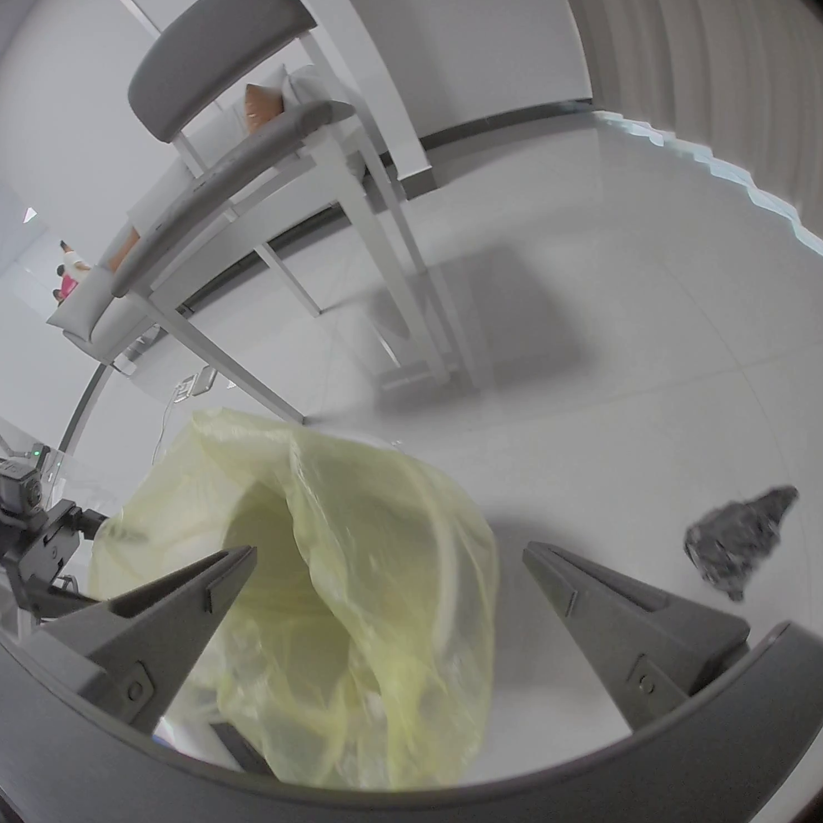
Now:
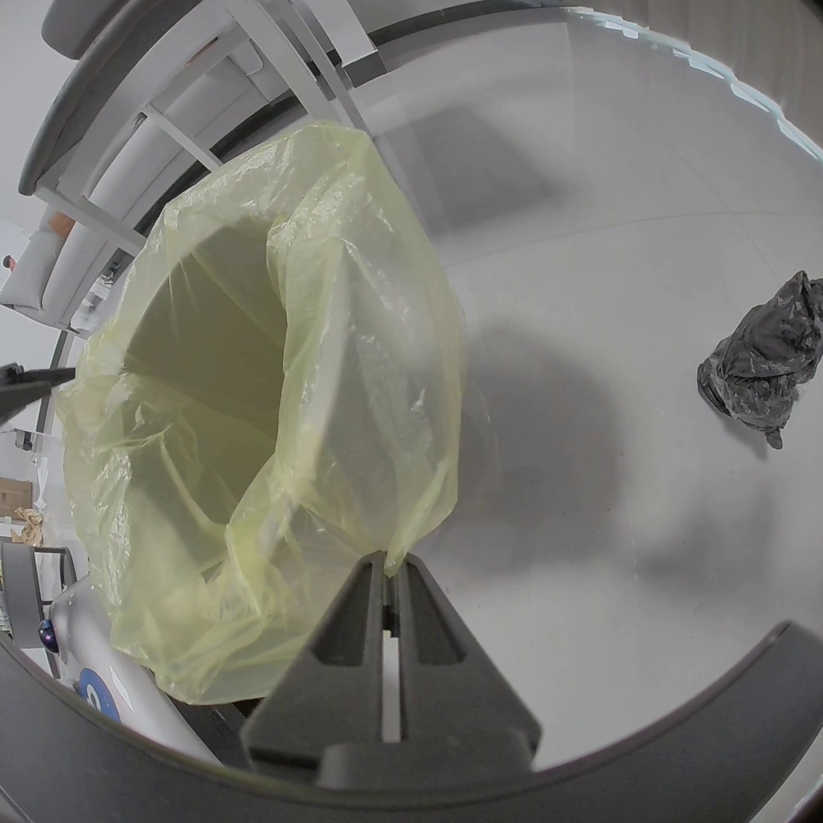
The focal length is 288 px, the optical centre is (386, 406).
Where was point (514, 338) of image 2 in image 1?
[540, 499]
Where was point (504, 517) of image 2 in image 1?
[518, 641]
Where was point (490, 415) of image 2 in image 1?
[515, 562]
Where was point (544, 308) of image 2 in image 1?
[567, 473]
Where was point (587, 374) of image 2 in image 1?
[595, 533]
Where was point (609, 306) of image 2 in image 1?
[620, 474]
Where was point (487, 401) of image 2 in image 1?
[513, 550]
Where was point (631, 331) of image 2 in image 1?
[635, 496]
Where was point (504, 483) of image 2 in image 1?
[520, 615]
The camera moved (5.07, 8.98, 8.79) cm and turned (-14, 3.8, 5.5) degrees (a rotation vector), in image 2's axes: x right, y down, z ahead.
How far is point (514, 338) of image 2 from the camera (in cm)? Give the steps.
Match in image 1: (540, 499)
Lens distortion: too large to triangulate
Depth by eye ≈ 29.6 cm
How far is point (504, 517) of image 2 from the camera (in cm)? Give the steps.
Match in image 1: (518, 641)
Lens distortion: too large to triangulate
Depth by eye ≈ 26.0 cm
